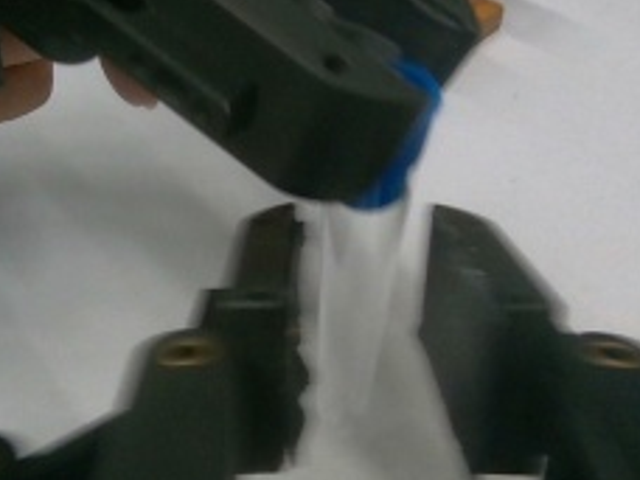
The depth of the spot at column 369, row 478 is 7.9 inches.
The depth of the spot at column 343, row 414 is 8.5 inches.
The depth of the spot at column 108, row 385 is 8.7 inches.
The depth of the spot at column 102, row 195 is 11.1 inches.
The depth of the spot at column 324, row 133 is 3.0 inches.
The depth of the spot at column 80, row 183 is 11.3 inches.
